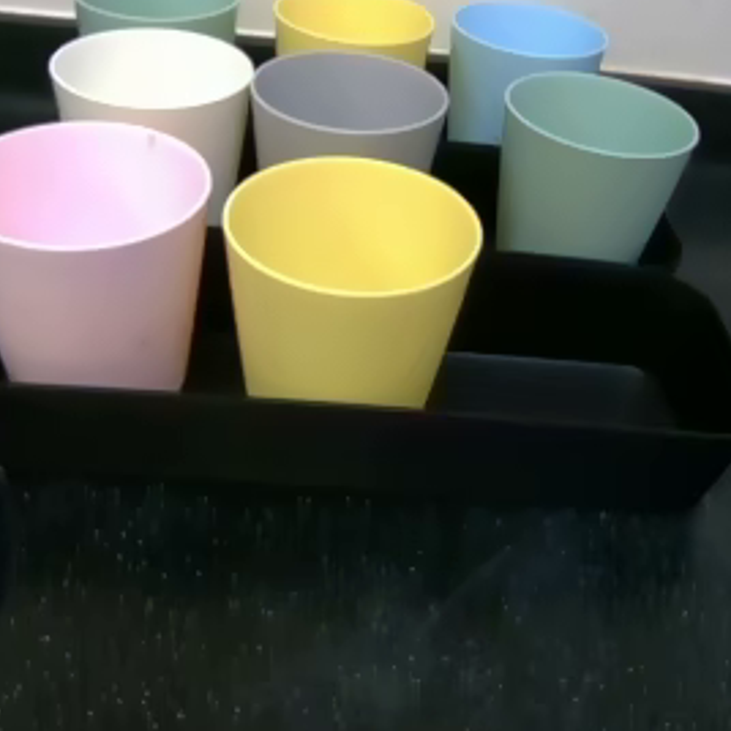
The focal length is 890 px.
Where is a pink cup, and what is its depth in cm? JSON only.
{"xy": [72, 197], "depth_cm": 28.4}
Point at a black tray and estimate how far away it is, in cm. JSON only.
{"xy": [595, 429], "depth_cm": 25.4}
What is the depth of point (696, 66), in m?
0.487
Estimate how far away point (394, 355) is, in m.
0.250
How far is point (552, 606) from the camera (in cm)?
25.6
